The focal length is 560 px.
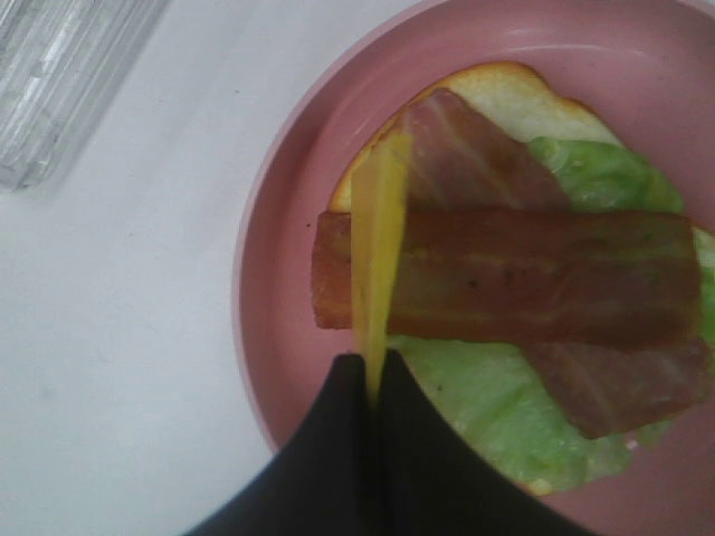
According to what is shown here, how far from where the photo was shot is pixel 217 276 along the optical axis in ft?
0.74

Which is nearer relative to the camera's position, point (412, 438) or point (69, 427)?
point (412, 438)

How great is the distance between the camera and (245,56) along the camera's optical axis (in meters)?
0.22

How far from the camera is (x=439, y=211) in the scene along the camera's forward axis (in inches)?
7.14

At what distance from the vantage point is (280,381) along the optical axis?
207 mm

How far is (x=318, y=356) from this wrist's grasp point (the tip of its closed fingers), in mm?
96

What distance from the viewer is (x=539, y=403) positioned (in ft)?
0.62

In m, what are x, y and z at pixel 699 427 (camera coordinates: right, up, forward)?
(0.124, -0.065, 0.204)

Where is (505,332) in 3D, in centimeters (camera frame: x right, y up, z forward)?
(4.8, -2.8, 18.3)

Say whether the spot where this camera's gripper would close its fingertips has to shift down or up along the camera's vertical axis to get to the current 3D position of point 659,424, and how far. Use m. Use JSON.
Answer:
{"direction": "down", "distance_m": 0.028}

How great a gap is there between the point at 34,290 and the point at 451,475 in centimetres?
21.7

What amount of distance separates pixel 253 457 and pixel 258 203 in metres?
0.11

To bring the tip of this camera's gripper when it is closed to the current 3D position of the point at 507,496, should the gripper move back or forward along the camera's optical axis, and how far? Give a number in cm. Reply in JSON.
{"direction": "back", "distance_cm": 5.2}

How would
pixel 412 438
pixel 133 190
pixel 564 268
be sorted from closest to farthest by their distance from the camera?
pixel 412 438
pixel 564 268
pixel 133 190

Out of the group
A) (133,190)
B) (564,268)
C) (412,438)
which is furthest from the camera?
(133,190)

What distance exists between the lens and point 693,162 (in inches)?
7.79

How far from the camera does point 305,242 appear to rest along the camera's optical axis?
20.7 cm

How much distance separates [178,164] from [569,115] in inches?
5.76

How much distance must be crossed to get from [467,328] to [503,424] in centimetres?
3.7

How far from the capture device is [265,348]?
8.02 inches

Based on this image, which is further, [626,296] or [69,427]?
[69,427]

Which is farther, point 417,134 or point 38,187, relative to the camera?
point 38,187

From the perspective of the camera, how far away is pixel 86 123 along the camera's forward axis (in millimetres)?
225

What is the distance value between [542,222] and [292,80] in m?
0.11

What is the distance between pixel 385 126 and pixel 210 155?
74mm

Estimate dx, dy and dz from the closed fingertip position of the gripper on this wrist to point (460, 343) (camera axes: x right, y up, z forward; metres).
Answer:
(0.034, -0.001, 0.066)

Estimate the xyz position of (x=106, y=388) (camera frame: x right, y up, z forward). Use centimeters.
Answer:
(-10.4, -5.8, 23.4)
